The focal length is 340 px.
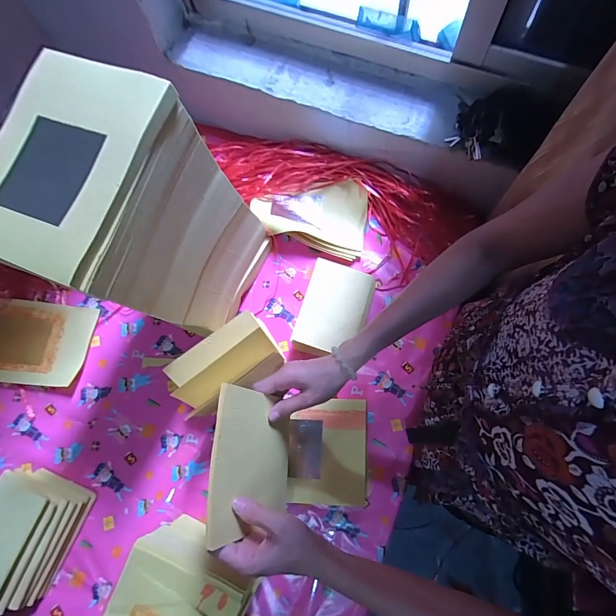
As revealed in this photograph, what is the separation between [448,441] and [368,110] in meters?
0.600

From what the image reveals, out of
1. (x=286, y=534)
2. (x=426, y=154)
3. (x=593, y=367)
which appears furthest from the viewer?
(x=426, y=154)

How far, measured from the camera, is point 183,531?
1.726 feet

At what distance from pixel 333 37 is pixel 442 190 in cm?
34.3

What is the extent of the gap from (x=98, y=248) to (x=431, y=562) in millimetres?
1394

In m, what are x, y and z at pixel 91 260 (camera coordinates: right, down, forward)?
(-0.209, -0.044, 0.356)

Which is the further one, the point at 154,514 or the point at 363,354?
the point at 154,514

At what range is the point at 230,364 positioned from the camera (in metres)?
0.540

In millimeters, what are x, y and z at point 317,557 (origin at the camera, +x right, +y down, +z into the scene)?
(11, 261, 340)

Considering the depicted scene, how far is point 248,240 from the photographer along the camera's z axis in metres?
0.647

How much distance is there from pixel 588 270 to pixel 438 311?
0.654 feet

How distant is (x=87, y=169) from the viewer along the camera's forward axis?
0.383 meters

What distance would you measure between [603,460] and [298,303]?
1.828 ft

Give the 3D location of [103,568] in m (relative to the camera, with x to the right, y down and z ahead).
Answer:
(-0.338, 0.435, 0.572)

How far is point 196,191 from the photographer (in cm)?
47.8

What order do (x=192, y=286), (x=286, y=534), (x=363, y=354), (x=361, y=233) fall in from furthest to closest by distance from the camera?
(x=361, y=233)
(x=192, y=286)
(x=363, y=354)
(x=286, y=534)

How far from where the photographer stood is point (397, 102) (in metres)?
0.658

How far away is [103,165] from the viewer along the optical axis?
0.378 meters

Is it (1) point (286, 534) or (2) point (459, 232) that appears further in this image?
(2) point (459, 232)

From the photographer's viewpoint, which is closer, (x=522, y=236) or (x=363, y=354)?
(x=522, y=236)

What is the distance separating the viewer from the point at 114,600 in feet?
1.452

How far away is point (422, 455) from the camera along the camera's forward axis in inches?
20.23

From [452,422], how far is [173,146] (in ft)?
1.564
